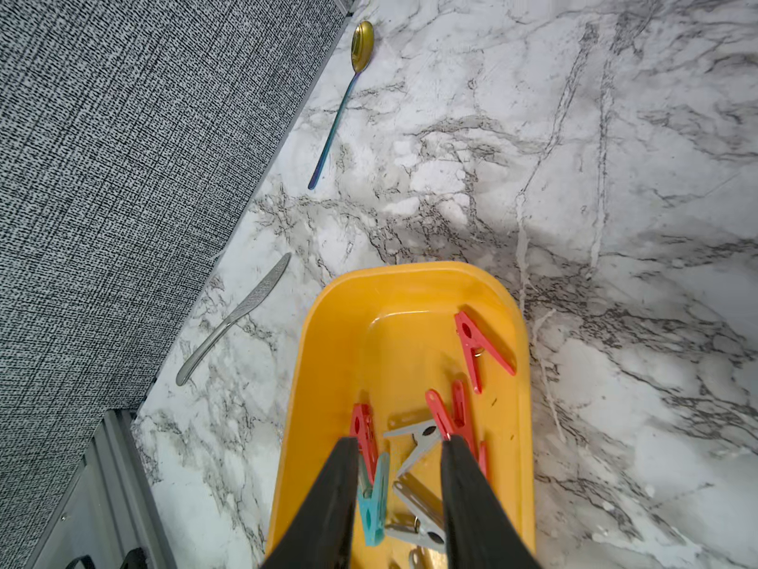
If the knife located at x=259, y=293 and the red clothespin located at x=360, y=423 were towed in a line straight toward the camera, would the knife located at x=259, y=293 be in front? no
Suppose a person claims the red clothespin located at x=360, y=423 is closer to the lens than the knife located at x=259, y=293. Is that person wrong or right? right
Does the right half of the photo contain more or less of the knife located at x=259, y=293 than the left half? less
